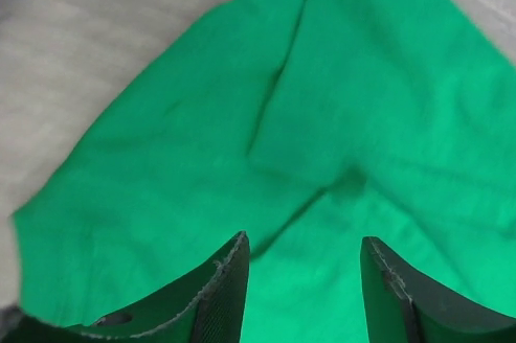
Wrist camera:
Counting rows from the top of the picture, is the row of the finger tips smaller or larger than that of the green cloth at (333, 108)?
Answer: larger
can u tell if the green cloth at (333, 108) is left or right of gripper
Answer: right
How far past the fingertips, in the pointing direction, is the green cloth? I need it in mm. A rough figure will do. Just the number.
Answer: 61
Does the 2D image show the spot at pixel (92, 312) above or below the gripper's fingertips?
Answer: below
